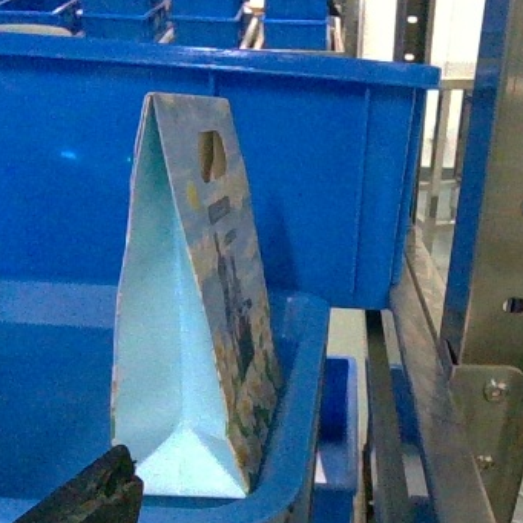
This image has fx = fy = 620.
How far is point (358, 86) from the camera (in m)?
0.41
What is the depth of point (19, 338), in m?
0.40
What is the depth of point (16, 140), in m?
0.42
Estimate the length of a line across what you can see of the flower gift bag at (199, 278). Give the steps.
True size ≈ 18.6 cm
Edges: (189, 496), (208, 96)
Size in pixels = √((208 − 189)² + (496 − 96)²) = 400 px
